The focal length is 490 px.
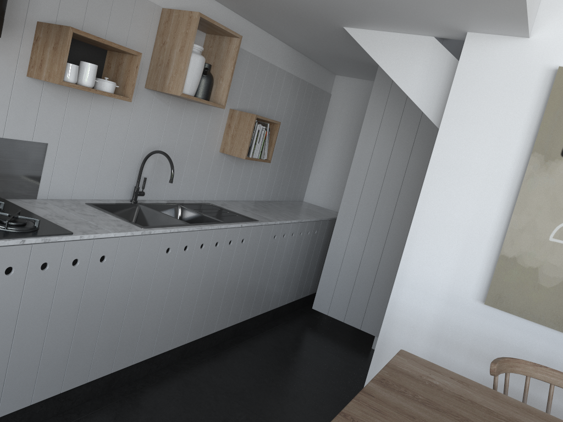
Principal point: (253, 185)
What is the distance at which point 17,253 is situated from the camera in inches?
73.1

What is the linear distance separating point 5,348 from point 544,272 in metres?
2.43

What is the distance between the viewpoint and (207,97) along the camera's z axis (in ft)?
10.3

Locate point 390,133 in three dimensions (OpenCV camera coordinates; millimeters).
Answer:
(1126, -427, 4007)

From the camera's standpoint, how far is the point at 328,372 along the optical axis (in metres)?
3.40

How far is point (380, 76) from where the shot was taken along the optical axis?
4060 mm

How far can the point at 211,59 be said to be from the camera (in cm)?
325

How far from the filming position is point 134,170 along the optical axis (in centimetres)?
306

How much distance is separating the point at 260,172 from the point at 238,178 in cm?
36

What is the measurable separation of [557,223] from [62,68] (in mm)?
2415

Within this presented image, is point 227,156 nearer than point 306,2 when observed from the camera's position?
No

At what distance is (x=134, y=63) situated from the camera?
254cm

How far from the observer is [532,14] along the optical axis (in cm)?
230

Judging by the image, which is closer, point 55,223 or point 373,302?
point 55,223

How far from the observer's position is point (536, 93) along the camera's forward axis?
7.97 feet

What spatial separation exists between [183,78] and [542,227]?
6.66 feet

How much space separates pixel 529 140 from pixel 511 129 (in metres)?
0.10

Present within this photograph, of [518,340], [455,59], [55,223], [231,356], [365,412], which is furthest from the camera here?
[231,356]

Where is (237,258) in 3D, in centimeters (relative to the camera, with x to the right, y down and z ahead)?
(-10, 50, 329)

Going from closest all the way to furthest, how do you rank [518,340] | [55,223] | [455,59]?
[55,223]
[518,340]
[455,59]

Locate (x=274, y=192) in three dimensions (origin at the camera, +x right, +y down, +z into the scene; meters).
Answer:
(0.21, 0.07, 4.72)

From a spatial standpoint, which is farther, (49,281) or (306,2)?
(306,2)

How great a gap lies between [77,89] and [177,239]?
3.14 feet
